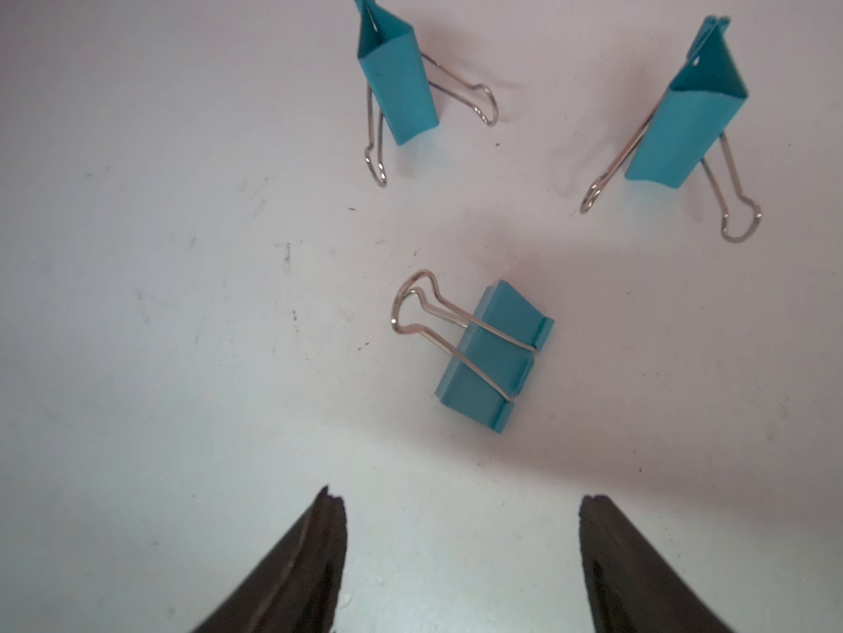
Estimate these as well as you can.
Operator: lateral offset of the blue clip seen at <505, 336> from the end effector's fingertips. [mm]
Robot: Probably 14 millimeters right.
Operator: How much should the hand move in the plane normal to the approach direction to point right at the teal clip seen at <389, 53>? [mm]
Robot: Shift 36 millimeters left and 114 millimeters up.
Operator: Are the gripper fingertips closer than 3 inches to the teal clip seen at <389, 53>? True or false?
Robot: false
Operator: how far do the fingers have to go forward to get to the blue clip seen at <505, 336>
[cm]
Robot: That'd be 6.7 centimeters.
